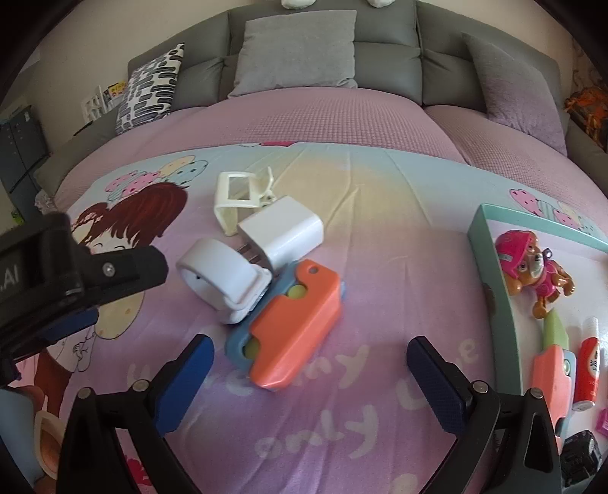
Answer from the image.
From the look of it, the spot at pixel <430, 163> is 22.8 centimetres from the camera.
Ranking the spot at pixel <440, 268> and the spot at pixel <167, 161> by depth, the farther comes out as the spot at pixel <167, 161>.
The distance between the lens and the spot at pixel <417, 210> is 17.4 centimetres.
Measured from the camera, the spot at pixel <365, 409> is 9.8 centimetres away.
Looking through the camera, the spot at pixel <217, 101> is about 75.3 centimetres away.
